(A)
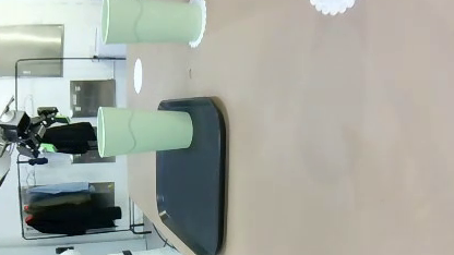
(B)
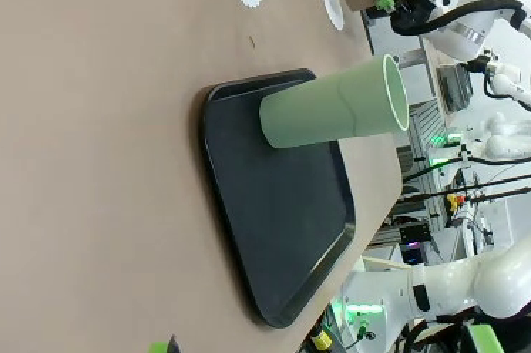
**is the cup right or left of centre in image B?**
Right

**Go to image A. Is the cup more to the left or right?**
Left

